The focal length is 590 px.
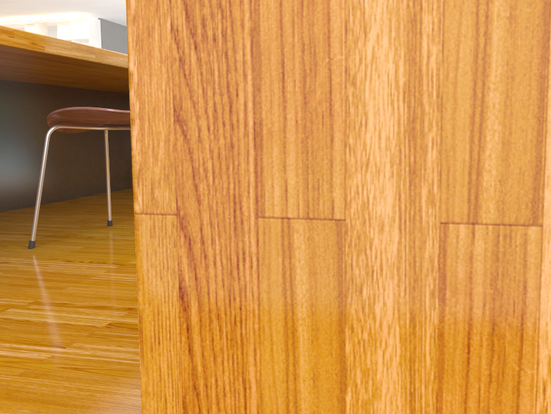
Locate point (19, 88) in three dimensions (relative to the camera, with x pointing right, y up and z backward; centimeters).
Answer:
(-112, 52, -262)

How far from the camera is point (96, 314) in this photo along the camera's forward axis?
3.63 ft

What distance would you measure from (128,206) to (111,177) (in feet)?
2.38

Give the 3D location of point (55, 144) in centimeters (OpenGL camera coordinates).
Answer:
(-106, 30, -286)

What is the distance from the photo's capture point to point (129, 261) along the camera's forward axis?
154 centimetres

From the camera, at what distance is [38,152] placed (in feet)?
9.03

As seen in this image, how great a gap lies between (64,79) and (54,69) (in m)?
0.45

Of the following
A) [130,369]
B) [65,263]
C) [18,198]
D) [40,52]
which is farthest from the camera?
[18,198]

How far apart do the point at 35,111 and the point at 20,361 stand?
2080 mm

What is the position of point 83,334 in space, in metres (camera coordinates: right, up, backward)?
(-0.32, -0.21, -1.00)

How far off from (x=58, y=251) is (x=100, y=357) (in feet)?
2.90

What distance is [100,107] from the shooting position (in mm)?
3207

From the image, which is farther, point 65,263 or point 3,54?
point 3,54

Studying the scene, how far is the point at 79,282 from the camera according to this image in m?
1.34

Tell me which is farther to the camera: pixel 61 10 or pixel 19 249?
pixel 61 10

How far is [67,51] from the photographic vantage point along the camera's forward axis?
177 cm

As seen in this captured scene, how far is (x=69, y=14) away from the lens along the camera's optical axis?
10188mm

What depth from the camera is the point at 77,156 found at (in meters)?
3.03

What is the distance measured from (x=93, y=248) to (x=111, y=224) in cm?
40

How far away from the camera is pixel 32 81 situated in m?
2.61

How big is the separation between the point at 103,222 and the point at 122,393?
4.99 ft

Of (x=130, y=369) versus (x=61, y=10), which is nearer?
(x=130, y=369)

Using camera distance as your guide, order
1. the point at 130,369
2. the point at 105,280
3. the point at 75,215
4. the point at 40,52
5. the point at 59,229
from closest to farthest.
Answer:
the point at 130,369 < the point at 105,280 < the point at 40,52 < the point at 59,229 < the point at 75,215
